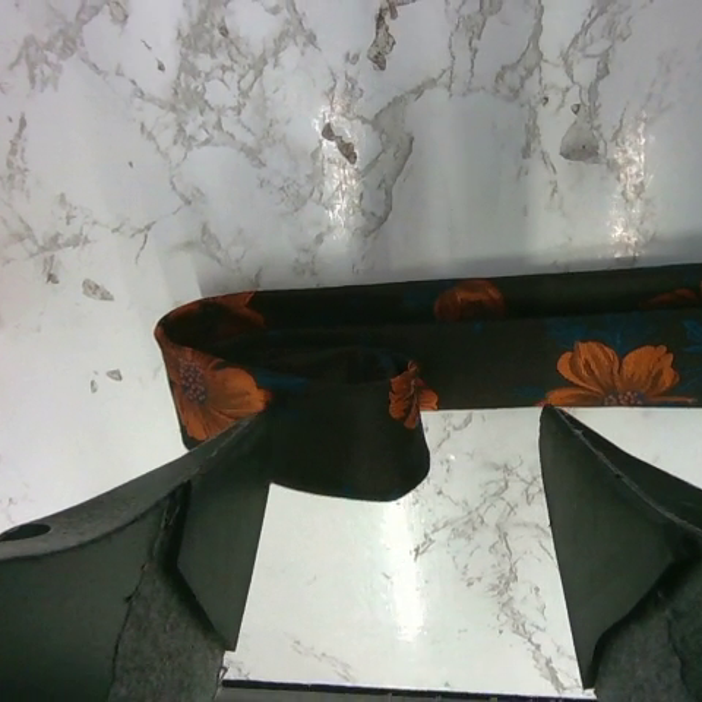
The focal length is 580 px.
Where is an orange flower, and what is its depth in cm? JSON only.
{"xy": [639, 379], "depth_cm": 17.5}
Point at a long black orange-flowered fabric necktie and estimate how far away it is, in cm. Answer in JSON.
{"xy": [340, 366], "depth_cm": 16.9}
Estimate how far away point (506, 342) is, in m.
0.175
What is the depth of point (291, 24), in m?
0.154
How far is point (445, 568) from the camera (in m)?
0.243
